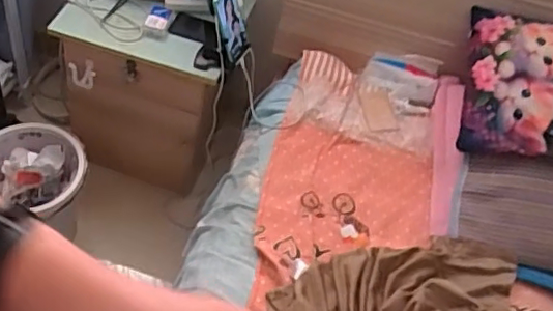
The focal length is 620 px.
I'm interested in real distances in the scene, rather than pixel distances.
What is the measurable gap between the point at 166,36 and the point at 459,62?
0.680m

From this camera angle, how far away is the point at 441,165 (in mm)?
1307

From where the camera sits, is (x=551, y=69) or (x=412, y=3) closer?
(x=551, y=69)

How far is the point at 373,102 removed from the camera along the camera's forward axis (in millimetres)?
1413

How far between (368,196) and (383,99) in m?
0.265

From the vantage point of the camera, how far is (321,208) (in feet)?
4.008

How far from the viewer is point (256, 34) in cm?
161.2

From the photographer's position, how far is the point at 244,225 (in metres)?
1.181

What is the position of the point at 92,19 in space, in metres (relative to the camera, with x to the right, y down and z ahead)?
(-0.437, -0.323, 1.412)

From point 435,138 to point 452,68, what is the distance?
0.667ft

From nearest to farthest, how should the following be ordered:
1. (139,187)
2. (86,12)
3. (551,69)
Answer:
(551,69) → (86,12) → (139,187)

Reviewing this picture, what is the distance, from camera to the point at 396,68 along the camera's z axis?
1452 millimetres

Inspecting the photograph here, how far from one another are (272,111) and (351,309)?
479 millimetres

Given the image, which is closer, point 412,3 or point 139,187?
point 412,3

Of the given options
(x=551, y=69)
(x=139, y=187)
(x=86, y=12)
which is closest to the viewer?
(x=551, y=69)

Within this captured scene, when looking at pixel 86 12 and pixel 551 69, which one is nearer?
pixel 551 69

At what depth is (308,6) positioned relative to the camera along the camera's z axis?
60.31 inches

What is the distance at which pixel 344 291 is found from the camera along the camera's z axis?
1.101m

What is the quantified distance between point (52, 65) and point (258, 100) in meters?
0.930

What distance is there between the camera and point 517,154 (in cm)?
124.5

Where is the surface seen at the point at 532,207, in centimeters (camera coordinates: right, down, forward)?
(48.0, 9.5, 123.2)

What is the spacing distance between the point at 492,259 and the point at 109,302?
1025mm

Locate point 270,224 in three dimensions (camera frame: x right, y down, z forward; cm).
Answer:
(-1.3, 12.8, 117.9)
